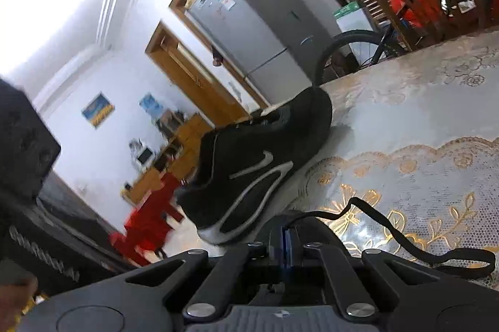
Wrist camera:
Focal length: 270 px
The shoe is the goal: which vertical direction on screen gets the fridge at (251, 15) there?
=> down
To reach where the shoe sits, must the fridge at (251, 15) move closer to the camera or farther from the camera?
=> closer
With the gripper camera view in mind, would the shoe be narrower than 23 cm? Yes or no?
=> Yes.
